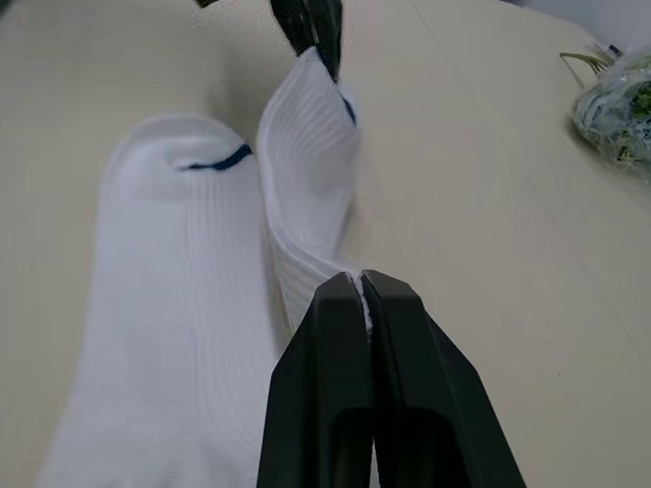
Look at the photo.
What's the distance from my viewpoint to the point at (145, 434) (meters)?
0.136
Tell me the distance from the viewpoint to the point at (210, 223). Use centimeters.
19.5
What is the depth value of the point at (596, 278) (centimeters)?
26.6
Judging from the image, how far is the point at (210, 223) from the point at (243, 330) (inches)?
2.3
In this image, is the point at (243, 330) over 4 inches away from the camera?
yes
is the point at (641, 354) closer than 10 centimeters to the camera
no
